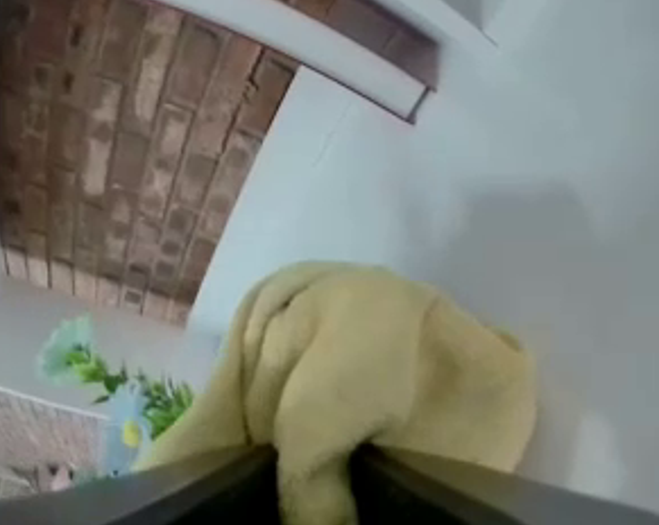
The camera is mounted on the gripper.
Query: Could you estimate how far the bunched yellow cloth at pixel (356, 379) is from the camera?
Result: Around 97 millimeters.
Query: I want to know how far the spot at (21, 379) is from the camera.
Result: It's about 460 millimeters away.
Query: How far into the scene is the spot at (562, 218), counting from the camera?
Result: Roughly 146 millimeters from the viewpoint.
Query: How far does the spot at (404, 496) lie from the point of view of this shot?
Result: Looks like 74 millimeters.
